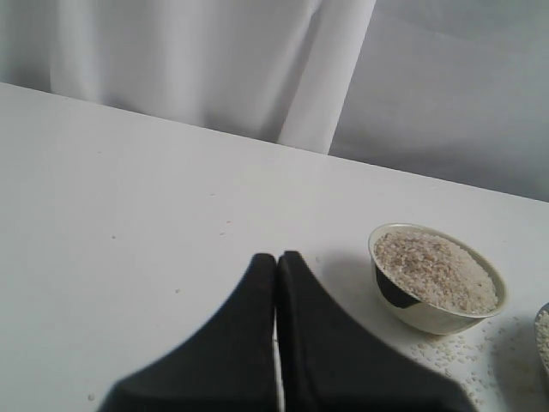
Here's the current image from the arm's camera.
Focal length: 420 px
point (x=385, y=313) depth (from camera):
39.1 cm.
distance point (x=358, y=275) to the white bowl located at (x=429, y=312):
10.1 cm.
